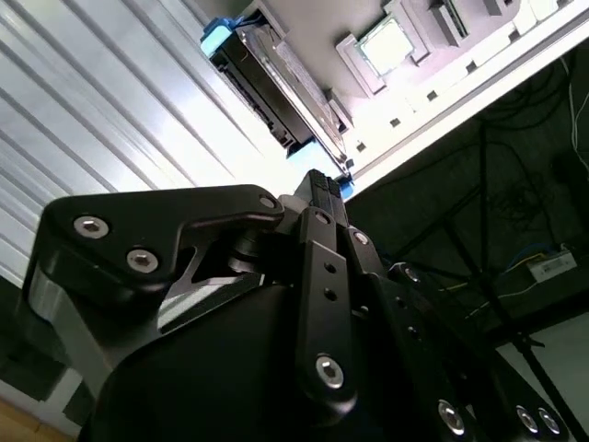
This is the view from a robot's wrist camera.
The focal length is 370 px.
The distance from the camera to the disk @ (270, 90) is 7.6 in.
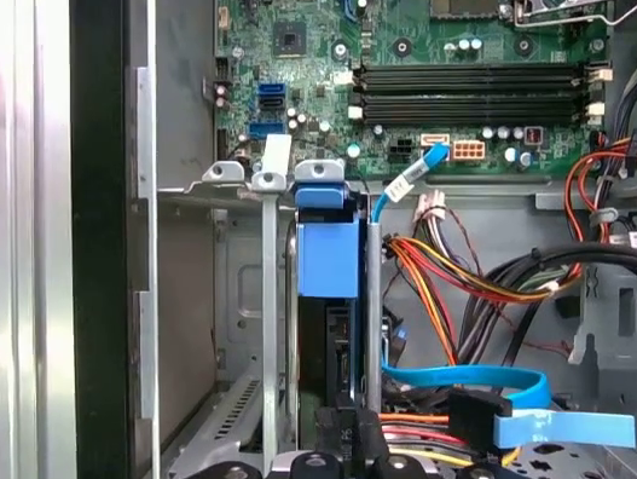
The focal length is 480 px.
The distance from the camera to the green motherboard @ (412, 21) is 12.1 in.
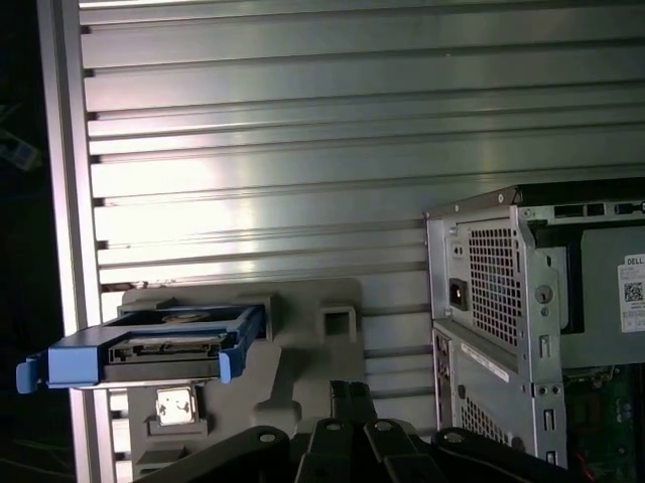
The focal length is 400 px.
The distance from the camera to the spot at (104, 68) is 14.3 in.
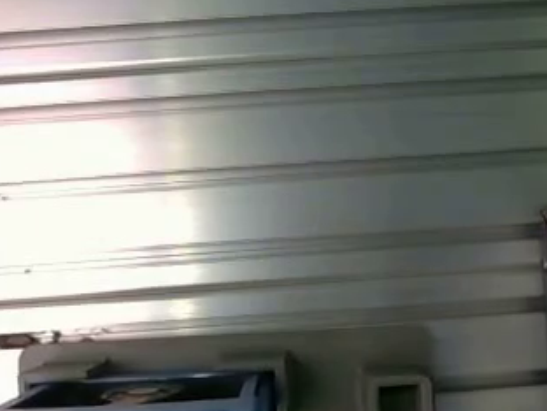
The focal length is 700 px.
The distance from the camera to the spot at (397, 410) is 13.5 in.
